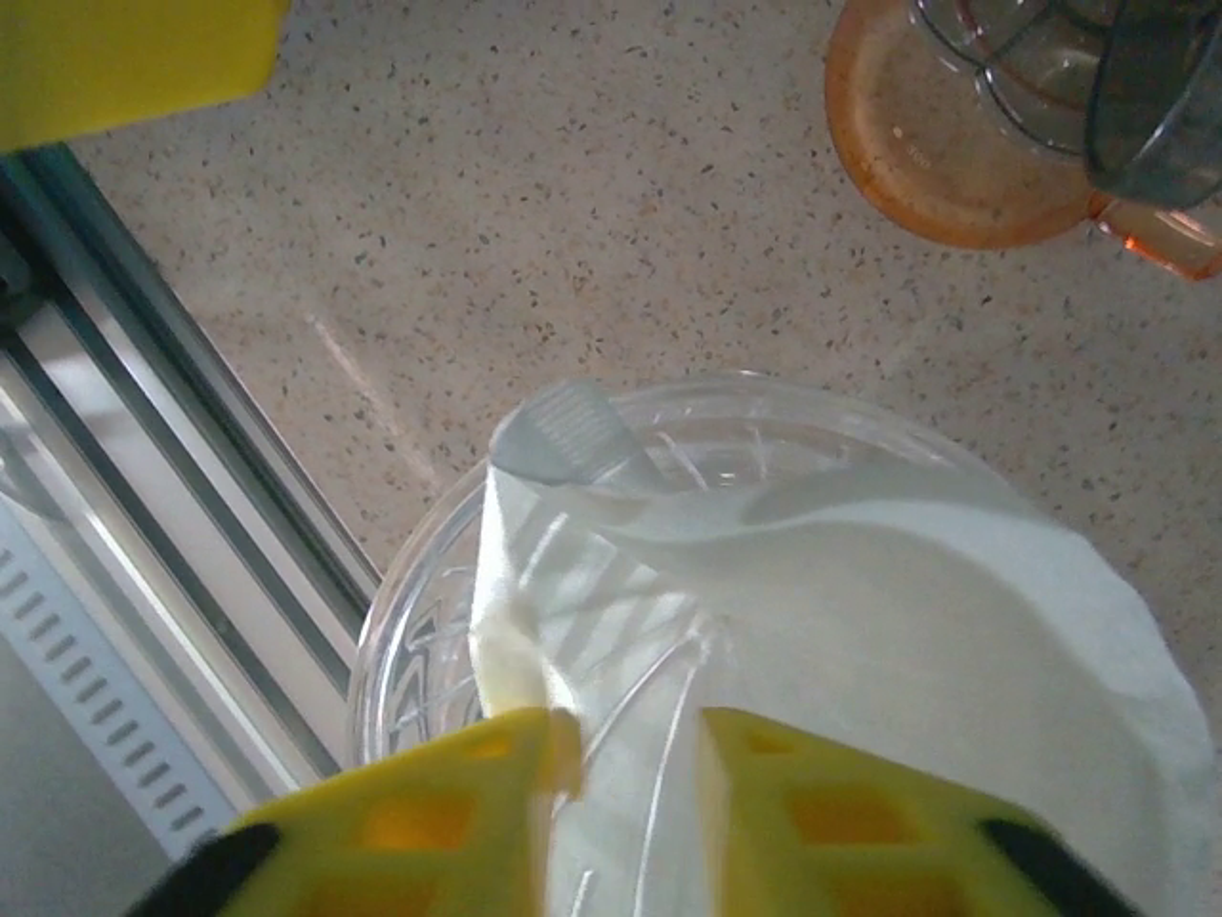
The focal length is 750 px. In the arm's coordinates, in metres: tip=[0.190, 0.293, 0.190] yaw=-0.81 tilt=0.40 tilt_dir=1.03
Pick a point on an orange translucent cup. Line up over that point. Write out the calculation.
Orange translucent cup: at (955, 134)
Spot straight below the gripper: (677, 523)
Error right in the picture ≈ 0.092 m
Error up in the picture ≈ 0.130 m
Picture right, in the arm's axes = (cos(yaw), sin(yaw)) = (cos(-0.81), sin(-0.81)) = (0.689, -0.724)
Picture up, in the arm's axes = (-sin(yaw), cos(yaw)) = (0.724, 0.689)
Move = error right · picture right + error up · picture up = 0.092 · (0.689, -0.724) + 0.130 · (0.724, 0.689) = (0.158, 0.023) m
Goal = tip + move = (0.190, 0.293) + (0.158, 0.023) = (0.348, 0.316) m
Distance to move = √(0.158² + 0.023²) = 0.160 m
Lined up before the move (within 0.02 m)? 0.160 ≥ 0.02, so no
